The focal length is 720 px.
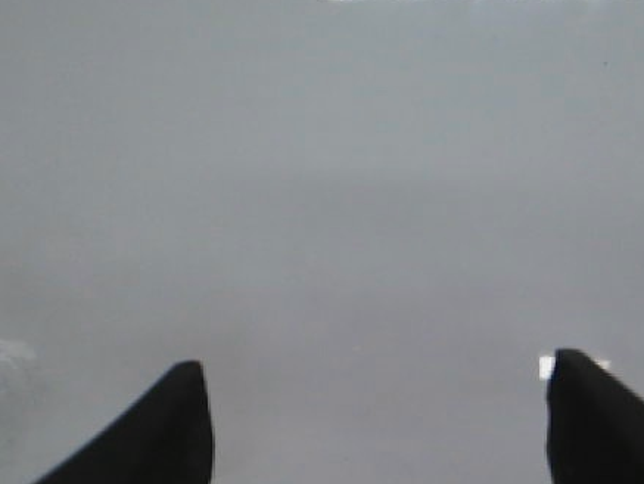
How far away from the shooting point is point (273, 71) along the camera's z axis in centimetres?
31.6

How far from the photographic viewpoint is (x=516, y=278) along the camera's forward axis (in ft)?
0.978

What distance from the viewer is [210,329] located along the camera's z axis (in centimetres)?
31.8

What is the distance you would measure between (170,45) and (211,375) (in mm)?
145

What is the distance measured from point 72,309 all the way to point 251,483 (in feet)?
0.353

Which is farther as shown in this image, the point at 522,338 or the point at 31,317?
the point at 31,317

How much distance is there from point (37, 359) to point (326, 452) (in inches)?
5.19

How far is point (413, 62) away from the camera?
30.7cm

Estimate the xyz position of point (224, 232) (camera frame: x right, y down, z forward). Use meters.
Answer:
(-0.042, -0.004, 0.318)

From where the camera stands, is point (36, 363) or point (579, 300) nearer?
point (579, 300)

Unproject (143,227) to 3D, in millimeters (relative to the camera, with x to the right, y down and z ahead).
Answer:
(-77, -6, 324)

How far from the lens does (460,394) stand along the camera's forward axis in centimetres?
30.0

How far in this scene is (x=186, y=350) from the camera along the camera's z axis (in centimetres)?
31.9

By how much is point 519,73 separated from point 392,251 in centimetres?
9.3

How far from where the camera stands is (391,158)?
0.308 m

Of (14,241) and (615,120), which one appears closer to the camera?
(615,120)

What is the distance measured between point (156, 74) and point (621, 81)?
7.90 inches

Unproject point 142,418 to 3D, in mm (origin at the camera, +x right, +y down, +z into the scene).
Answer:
(-23, 23, 97)

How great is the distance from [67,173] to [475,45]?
0.188m

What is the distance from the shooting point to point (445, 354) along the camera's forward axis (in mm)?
302

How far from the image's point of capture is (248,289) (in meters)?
0.316
